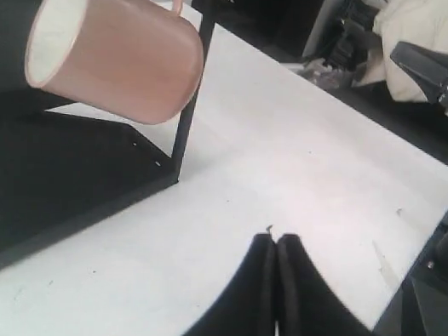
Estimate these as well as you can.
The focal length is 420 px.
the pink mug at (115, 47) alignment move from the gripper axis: left by 9.4 cm, up by 4.3 cm
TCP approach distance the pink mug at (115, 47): 15.3 cm
